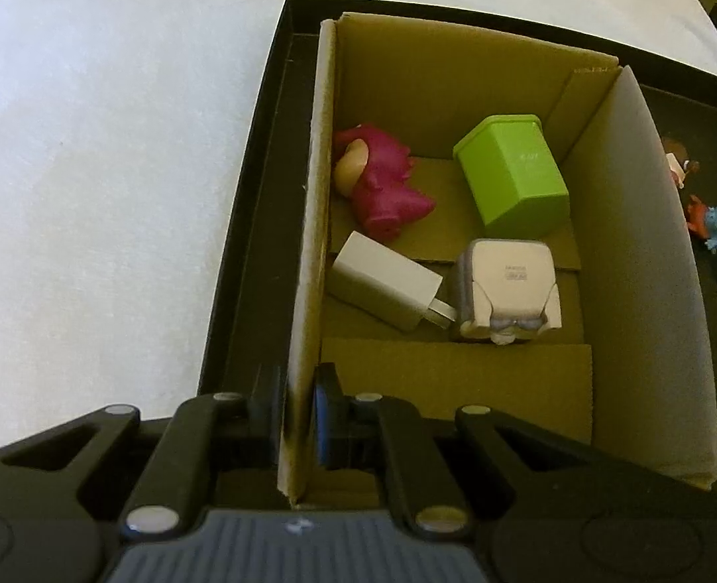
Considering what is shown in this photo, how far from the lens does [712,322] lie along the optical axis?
0.860 ft

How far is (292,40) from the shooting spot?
1.005 ft

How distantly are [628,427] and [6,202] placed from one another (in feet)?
1.20

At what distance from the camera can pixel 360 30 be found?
20.1 cm

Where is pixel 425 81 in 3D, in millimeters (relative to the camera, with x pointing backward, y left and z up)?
(-226, -35, 102)

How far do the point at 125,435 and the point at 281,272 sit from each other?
6.90 inches

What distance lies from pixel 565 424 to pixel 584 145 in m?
0.14

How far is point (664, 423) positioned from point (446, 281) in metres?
0.12

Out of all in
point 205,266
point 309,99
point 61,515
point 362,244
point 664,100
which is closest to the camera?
point 61,515

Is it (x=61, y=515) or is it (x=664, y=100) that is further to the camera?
(x=664, y=100)

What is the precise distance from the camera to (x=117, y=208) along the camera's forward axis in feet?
0.84

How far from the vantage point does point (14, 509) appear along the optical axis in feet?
0.17

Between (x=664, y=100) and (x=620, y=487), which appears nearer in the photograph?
(x=620, y=487)

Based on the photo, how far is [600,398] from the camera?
0.708ft

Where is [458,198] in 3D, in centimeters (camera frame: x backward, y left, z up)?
(-26.0, -5.5, 4.9)

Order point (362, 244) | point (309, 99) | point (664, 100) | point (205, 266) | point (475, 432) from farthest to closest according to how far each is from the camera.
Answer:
point (664, 100) > point (309, 99) > point (205, 266) > point (362, 244) > point (475, 432)

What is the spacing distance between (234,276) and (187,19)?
0.22m

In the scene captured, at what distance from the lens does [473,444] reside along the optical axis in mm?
85

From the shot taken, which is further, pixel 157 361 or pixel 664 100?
pixel 664 100

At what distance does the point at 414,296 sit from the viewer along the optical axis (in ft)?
0.69

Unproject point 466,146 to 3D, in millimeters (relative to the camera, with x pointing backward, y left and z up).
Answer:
(-243, -57, 73)

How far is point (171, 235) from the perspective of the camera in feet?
0.83

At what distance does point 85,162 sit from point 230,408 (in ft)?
0.80
